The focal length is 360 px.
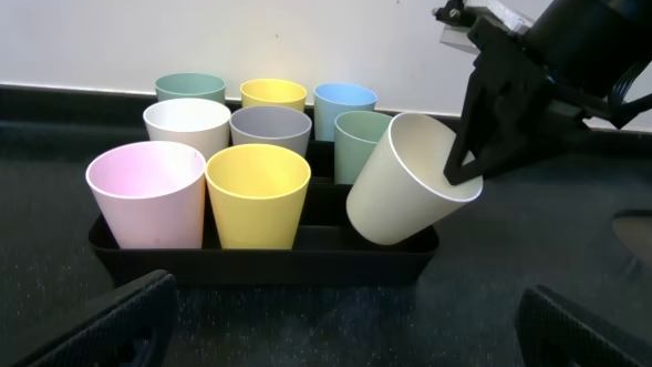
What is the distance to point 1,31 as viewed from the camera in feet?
1.364

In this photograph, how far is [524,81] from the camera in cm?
17.9

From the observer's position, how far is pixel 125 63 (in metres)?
0.441

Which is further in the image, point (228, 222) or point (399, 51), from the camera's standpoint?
point (399, 51)

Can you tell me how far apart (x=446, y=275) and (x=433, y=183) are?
0.093 meters

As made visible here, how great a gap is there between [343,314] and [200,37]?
0.355 m

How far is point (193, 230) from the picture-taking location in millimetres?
256

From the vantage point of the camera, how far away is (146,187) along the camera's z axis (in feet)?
0.886

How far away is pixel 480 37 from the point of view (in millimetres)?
208

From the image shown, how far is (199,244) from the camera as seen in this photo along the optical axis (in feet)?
0.896

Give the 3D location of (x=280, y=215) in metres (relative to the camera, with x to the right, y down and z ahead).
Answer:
(-0.031, 0.022, 0.243)

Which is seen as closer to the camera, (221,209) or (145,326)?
(145,326)

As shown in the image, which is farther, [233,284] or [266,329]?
[233,284]

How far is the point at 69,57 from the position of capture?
43.5 centimetres

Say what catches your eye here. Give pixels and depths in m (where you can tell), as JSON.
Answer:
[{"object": "pink cup", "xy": [148, 196]}, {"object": "yellow cup", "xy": [257, 190]}, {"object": "white cup", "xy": [409, 184], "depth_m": 0.229}, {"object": "green cup", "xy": [362, 140]}]

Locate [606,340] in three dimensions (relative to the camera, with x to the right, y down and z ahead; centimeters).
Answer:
(5.0, 2.8, 6.3)

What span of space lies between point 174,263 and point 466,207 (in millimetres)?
308

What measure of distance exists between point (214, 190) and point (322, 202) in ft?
0.385
